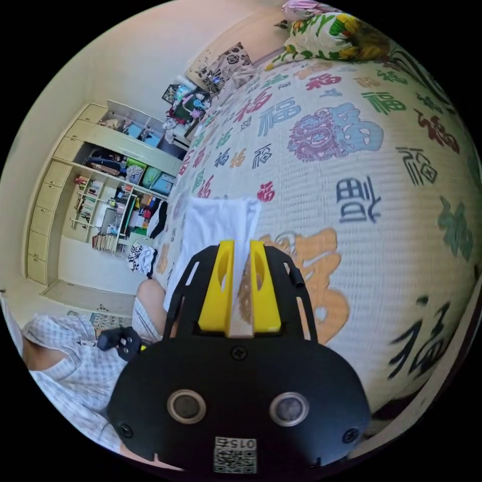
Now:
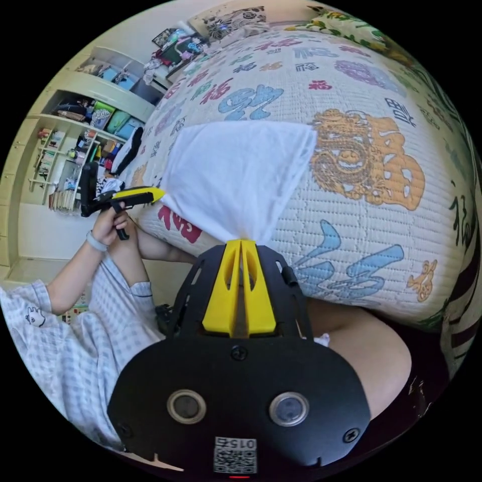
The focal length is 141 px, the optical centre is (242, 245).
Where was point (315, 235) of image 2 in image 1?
hidden
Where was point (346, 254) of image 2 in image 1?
hidden
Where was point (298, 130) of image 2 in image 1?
[237, 267]
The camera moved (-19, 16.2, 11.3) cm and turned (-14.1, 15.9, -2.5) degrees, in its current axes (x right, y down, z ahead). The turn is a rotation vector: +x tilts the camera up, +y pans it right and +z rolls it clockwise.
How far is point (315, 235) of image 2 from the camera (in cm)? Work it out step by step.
In image 1: hidden, so can't triangulate
Depth by eye ≈ 17.2 cm
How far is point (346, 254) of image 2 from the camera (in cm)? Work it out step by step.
In image 1: hidden, so can't triangulate
Depth by eye ≈ 15.3 cm
